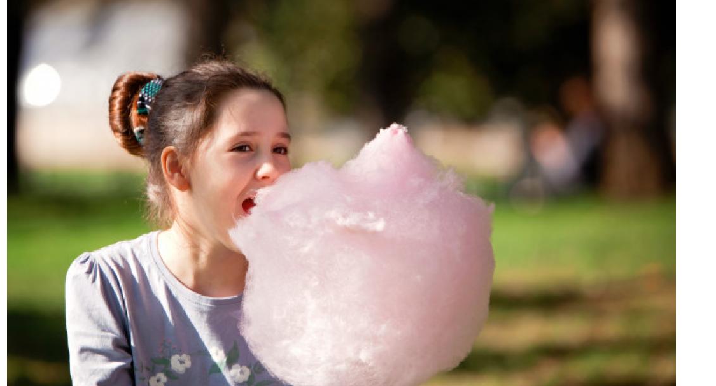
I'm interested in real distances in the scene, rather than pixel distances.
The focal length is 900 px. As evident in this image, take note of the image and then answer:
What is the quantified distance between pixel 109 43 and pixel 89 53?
6.09 ft

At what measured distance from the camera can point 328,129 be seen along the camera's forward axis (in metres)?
35.8

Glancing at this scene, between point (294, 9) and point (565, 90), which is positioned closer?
point (565, 90)

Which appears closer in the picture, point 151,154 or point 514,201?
point 151,154

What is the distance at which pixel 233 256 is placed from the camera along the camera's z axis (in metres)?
2.06

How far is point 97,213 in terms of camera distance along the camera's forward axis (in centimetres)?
990

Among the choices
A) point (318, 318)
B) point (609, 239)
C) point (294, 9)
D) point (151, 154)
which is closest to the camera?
point (318, 318)

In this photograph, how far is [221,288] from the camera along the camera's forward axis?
6.72 ft

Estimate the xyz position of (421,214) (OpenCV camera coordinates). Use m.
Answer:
(0.12, 0.04, 1.72)

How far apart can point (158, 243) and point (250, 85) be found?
0.43 meters

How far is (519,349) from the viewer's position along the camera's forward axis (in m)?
4.86

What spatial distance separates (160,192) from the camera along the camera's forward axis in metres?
2.13

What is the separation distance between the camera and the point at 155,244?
209 cm

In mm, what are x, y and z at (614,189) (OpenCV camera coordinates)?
(3229, -44, 11384)

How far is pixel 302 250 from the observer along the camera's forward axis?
67.5 inches

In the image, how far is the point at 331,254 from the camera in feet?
5.59

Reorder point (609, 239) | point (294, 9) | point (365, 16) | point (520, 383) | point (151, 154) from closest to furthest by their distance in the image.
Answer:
point (151, 154) < point (520, 383) < point (609, 239) < point (365, 16) < point (294, 9)

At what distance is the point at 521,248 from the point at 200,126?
617 centimetres

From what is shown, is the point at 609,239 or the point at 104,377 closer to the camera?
the point at 104,377

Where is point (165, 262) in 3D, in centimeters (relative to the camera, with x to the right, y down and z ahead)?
(-44, 16, 206)

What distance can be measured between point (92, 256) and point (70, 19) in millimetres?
15798

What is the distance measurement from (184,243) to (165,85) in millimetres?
371

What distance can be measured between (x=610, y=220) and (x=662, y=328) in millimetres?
4021
